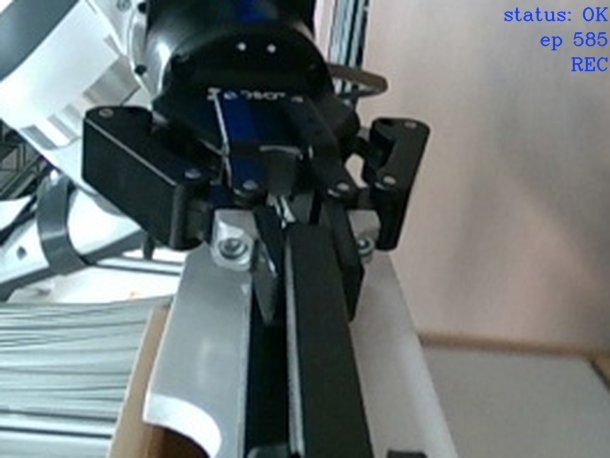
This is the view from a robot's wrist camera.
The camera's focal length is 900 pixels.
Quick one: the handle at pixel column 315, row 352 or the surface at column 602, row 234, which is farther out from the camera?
The surface at column 602, row 234.
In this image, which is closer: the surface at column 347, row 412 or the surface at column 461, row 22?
The surface at column 347, row 412.
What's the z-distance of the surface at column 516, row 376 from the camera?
348 millimetres.
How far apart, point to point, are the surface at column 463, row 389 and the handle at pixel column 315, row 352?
160 millimetres.
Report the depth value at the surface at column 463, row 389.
330 millimetres.
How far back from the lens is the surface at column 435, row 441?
203 millimetres.
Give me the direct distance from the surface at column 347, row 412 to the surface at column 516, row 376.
196 millimetres.
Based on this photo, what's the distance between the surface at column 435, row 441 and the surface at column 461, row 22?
597 millimetres.
